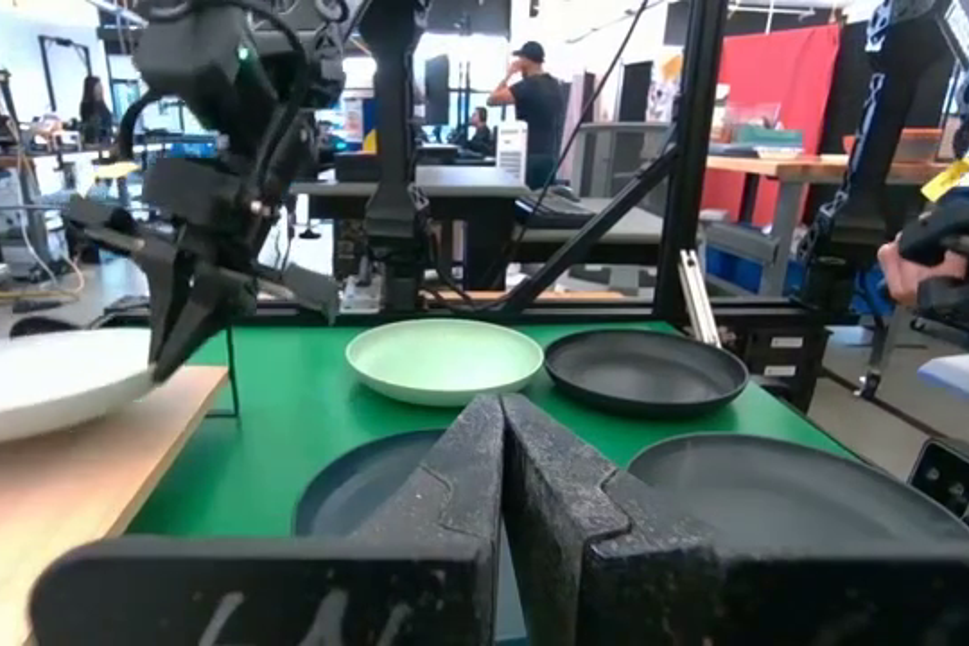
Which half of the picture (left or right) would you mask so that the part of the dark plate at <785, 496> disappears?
right

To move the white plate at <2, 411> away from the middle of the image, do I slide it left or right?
left

